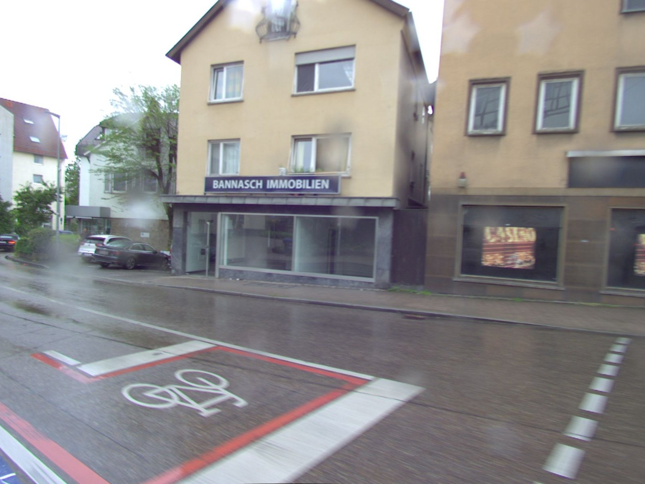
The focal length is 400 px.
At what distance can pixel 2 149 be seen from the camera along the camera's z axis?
153ft

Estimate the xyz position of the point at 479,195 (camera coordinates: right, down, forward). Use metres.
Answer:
(4.48, -1.30, 11.89)

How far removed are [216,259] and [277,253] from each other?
8281 millimetres

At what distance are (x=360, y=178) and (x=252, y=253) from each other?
8.53 meters

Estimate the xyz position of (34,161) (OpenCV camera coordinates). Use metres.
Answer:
(-39.21, -10.65, 52.05)

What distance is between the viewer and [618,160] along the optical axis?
10.7 meters

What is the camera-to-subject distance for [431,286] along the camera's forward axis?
12.4m

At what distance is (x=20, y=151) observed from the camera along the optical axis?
165 ft

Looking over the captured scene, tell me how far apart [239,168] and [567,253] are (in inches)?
416

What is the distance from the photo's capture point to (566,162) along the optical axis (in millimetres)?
11082

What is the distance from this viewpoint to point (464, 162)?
11988 millimetres

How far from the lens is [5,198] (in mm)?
47344

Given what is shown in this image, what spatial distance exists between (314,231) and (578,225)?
8.22m

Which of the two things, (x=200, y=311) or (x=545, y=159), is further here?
(x=200, y=311)

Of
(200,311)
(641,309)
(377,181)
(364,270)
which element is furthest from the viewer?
(364,270)

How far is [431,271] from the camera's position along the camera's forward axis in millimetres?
12373

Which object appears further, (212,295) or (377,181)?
(377,181)

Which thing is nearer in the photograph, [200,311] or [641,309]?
[641,309]

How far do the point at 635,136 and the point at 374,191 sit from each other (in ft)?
21.8

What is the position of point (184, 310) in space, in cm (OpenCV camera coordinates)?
(-543, 261, 1536)

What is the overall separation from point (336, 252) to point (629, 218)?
404 inches

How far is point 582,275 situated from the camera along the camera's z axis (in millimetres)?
11114

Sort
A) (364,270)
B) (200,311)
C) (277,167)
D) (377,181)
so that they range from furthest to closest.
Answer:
1. (364,270)
2. (200,311)
3. (277,167)
4. (377,181)
